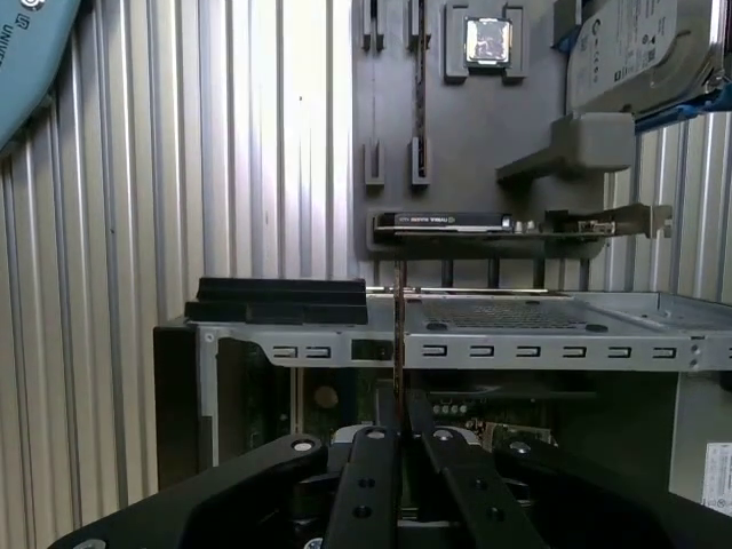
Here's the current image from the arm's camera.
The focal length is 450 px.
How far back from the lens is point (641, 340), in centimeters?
Approximately 21.2 cm.

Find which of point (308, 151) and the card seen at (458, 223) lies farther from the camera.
It's point (308, 151).

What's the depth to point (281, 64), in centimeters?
Approximately 36.0 cm.

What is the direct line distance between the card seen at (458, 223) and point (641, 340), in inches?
About 5.0 in, straight-line.

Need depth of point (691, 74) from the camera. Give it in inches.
Approximately 9.1 in.

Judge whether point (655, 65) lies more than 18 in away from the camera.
Nope

